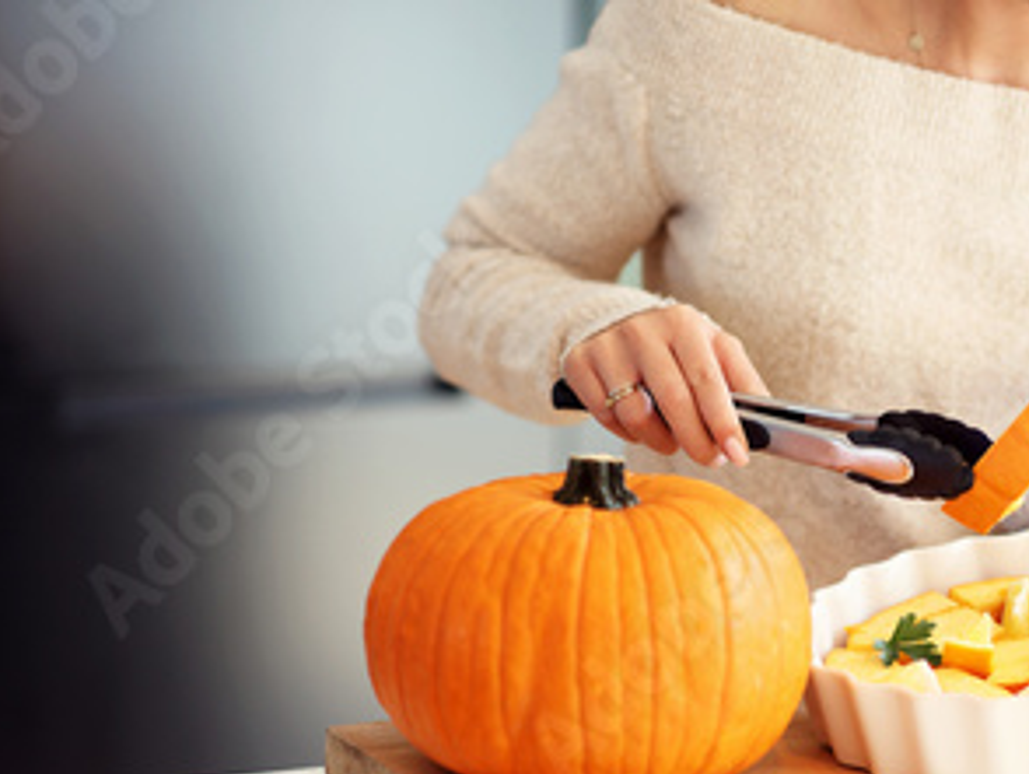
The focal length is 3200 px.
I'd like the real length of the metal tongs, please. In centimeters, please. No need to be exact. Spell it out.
Twenty-four centimetres

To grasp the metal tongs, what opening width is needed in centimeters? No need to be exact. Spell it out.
Four centimetres

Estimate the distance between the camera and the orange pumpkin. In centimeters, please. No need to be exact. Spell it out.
One hundred seventy-one centimetres

